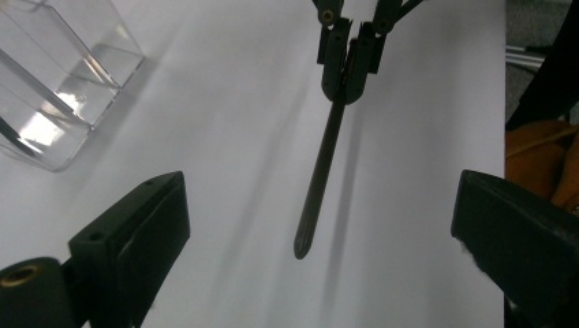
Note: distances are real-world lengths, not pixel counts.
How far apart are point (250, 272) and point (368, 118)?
0.146 metres

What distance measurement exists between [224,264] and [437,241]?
0.141m

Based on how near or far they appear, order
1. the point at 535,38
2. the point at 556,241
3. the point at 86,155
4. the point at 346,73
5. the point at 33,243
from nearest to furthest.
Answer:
the point at 556,241, the point at 346,73, the point at 33,243, the point at 86,155, the point at 535,38

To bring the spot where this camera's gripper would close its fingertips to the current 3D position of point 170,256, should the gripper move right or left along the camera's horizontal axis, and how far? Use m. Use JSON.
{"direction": "left", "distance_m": 0.043}

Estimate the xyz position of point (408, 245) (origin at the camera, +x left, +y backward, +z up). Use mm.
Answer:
(-78, -194, -53)

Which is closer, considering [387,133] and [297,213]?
[297,213]

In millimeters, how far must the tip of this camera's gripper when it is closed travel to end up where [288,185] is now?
103

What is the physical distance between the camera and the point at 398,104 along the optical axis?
24.3 cm

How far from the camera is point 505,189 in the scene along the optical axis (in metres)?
0.079

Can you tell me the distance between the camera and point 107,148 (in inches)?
9.16

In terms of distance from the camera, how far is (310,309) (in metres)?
0.179

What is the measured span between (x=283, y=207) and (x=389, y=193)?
3.00 inches

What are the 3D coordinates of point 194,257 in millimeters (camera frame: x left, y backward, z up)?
(63, -195, -61)

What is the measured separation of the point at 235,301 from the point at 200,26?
0.251m

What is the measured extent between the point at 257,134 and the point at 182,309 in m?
0.131

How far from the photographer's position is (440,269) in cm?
18.7

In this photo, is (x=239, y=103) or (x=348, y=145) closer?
(x=348, y=145)

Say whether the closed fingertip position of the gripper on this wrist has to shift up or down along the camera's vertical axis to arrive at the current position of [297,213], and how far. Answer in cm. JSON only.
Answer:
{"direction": "down", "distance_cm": 2.7}

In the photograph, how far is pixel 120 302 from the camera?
2.40 inches

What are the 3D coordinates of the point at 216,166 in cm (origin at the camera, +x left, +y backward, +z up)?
(5.6, -22.4, -0.1)

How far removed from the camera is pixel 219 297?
0.184 metres

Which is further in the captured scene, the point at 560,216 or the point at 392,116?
the point at 392,116

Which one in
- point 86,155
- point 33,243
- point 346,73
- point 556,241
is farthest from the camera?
point 86,155

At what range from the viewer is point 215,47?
0.277m

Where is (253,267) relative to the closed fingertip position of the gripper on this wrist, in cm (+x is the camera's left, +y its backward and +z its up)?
(3.3, -7.8, -5.9)

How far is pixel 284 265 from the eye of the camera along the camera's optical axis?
0.191 metres
